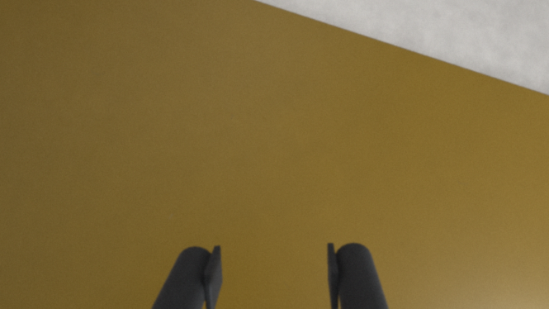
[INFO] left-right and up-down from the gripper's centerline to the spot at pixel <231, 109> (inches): 1.5 to the left / 0.9 up
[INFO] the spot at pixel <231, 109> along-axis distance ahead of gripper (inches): 6.4
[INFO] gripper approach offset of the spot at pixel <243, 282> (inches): 4.3
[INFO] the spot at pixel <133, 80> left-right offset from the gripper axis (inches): 4.2 to the left
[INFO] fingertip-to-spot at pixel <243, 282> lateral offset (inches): 1.1 to the left
